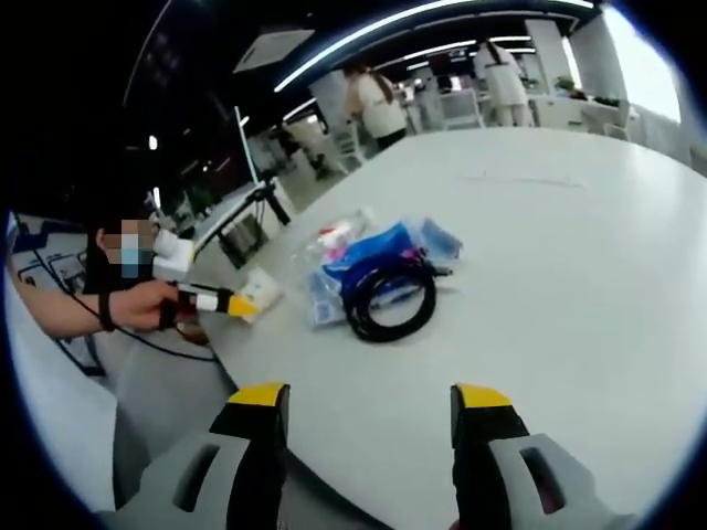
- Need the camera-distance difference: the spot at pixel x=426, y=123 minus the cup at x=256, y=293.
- 2.67 m
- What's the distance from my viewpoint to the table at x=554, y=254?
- 0.22 m
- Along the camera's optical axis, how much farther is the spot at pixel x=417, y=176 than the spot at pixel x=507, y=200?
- 0.22 m
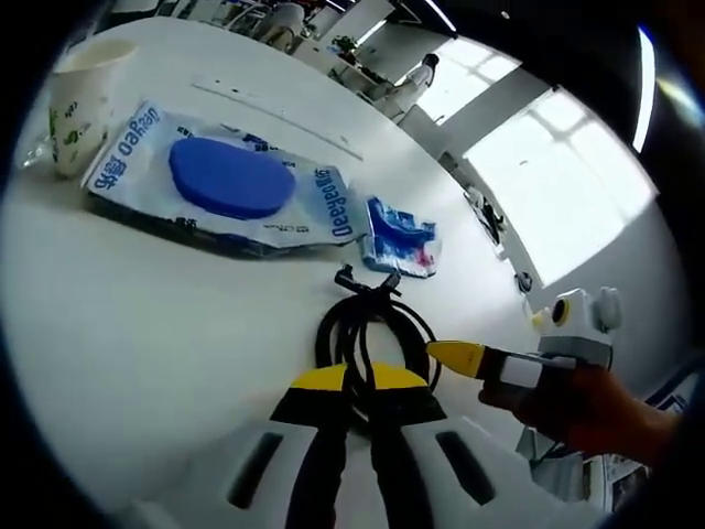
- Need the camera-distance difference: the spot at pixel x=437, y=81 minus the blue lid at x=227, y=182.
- 2.58 m
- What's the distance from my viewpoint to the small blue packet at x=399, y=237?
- 0.26 m
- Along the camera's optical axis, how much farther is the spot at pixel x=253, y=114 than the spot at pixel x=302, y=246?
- 0.06 m
